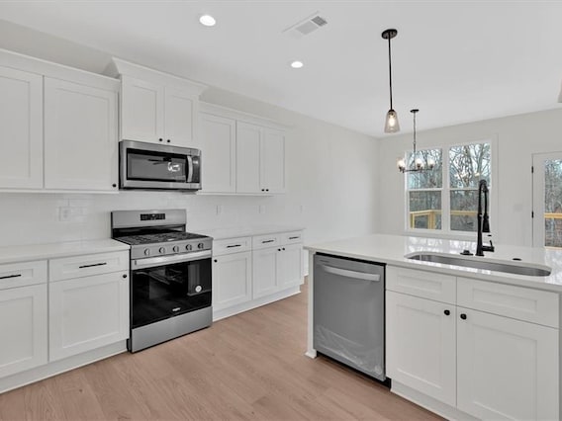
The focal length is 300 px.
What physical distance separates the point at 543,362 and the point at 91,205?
340 cm

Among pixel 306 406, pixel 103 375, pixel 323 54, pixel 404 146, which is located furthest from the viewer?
pixel 404 146

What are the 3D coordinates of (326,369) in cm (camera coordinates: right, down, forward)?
(35, 122, 226)

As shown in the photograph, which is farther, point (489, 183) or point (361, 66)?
point (489, 183)

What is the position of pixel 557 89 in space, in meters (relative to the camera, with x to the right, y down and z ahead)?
(3.52, -1.54, 3.71)

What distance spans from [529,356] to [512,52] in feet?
9.33

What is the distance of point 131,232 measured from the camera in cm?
297

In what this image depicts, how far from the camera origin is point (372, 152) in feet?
21.6

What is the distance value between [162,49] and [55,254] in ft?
6.63

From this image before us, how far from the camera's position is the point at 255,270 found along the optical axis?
3.49 m

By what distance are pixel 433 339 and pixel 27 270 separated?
106 inches

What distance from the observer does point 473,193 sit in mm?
5449

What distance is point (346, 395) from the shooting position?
6.42 feet

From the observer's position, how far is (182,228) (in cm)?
336

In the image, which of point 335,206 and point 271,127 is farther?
point 335,206

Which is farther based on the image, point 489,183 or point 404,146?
point 404,146

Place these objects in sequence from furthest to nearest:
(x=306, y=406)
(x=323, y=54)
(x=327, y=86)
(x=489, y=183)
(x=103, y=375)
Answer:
(x=489, y=183) → (x=327, y=86) → (x=323, y=54) → (x=103, y=375) → (x=306, y=406)

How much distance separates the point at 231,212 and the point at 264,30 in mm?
2176

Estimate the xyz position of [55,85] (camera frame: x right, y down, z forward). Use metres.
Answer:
(-1.76, -0.98, 2.34)

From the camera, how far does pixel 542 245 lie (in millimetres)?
4667

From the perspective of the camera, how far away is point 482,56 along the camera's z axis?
2922mm

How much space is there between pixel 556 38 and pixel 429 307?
2.70 metres

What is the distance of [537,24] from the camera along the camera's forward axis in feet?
7.75
